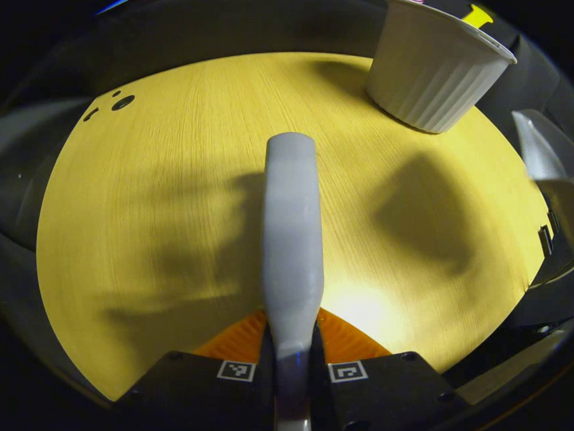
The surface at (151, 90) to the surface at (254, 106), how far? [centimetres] around 22.2 cm
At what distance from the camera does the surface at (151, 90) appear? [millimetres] around 261 mm
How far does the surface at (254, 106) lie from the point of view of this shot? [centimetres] around 25.3 cm
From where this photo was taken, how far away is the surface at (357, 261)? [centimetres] around 18.4 cm
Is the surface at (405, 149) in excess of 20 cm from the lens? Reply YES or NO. YES
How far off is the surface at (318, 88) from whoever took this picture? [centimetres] around 28.7 cm
